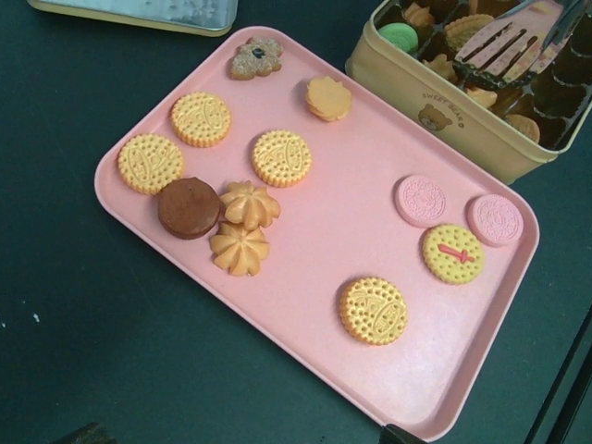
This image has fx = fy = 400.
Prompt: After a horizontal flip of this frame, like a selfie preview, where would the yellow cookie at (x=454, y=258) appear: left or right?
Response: left

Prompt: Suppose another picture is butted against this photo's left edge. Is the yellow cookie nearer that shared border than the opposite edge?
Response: no

